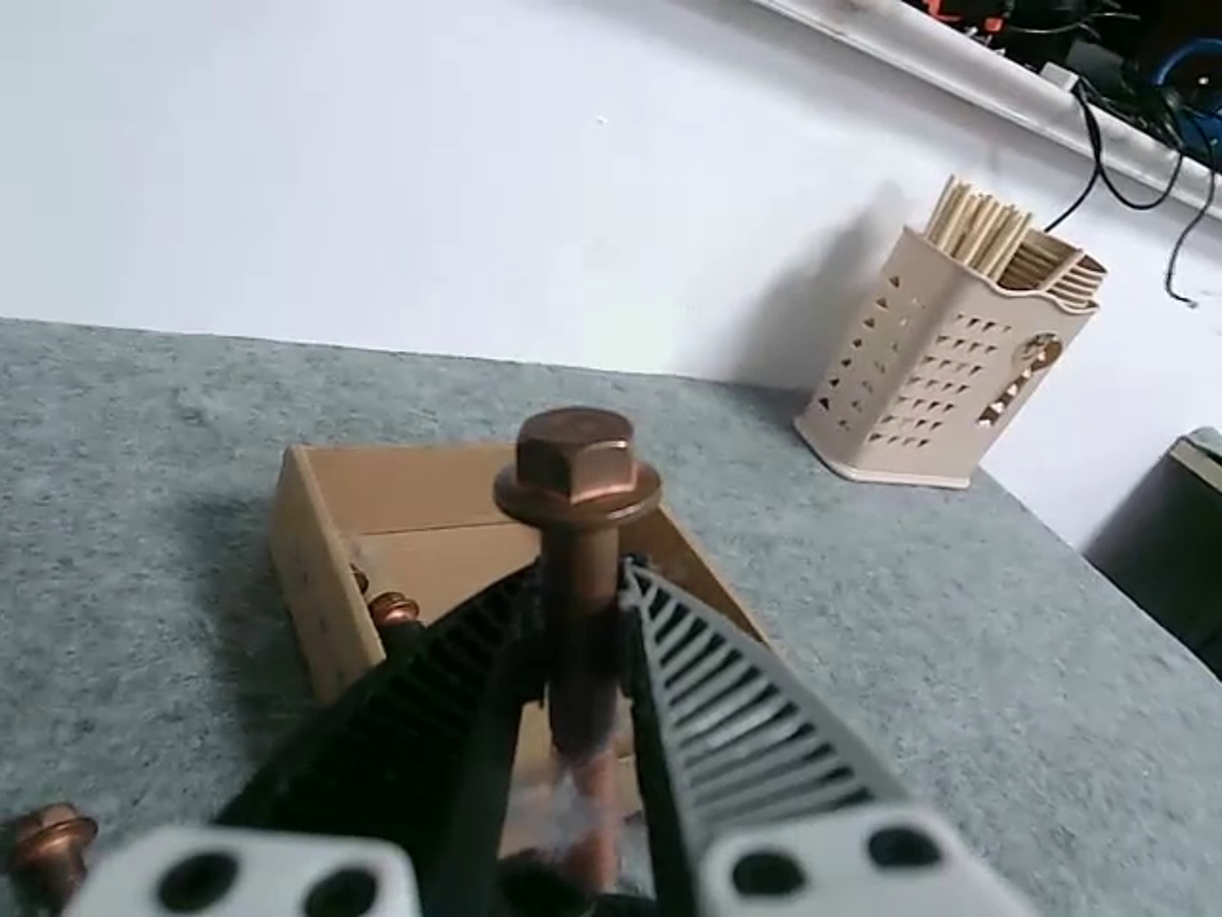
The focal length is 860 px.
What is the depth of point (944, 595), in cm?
53.4
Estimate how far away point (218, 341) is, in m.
0.456
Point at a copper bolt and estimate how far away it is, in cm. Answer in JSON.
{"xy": [577, 476], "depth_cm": 10.7}
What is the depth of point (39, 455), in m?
0.342
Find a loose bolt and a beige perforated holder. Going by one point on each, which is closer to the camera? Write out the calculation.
Loose bolt: at (48, 841), depth ≈ 21.9 cm
Beige perforated holder: at (949, 365), depth ≈ 59.5 cm
Comparison: 21.9 < 59.5
Closer to the camera: loose bolt
